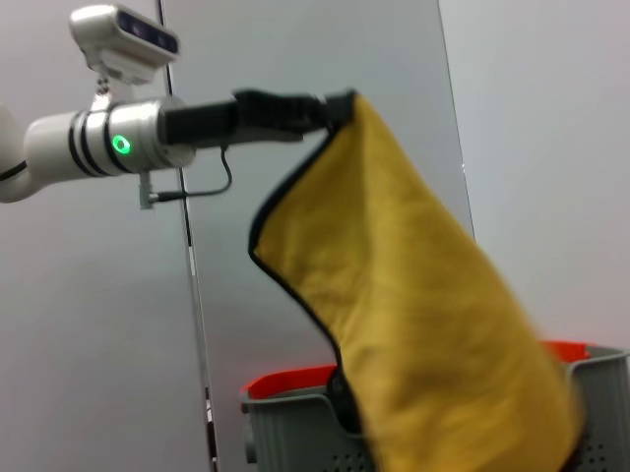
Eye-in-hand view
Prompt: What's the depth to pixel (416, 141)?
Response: about 83.1 cm

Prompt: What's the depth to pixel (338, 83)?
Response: about 81.1 cm

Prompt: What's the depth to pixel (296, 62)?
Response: about 80.1 cm

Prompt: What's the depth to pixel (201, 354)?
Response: about 71.7 cm

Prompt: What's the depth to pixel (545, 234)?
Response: about 72.0 cm

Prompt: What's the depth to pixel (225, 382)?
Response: about 72.0 cm

